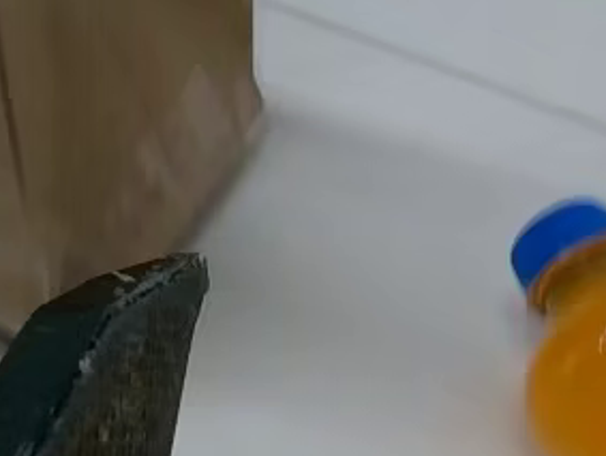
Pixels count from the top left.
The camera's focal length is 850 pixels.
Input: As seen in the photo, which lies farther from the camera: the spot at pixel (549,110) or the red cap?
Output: I don't see the red cap anywhere in the frame.
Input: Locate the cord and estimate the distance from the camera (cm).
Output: There isn't a cord in this view.
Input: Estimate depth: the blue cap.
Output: About 20.0 cm
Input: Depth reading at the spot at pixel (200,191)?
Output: About 24.4 cm
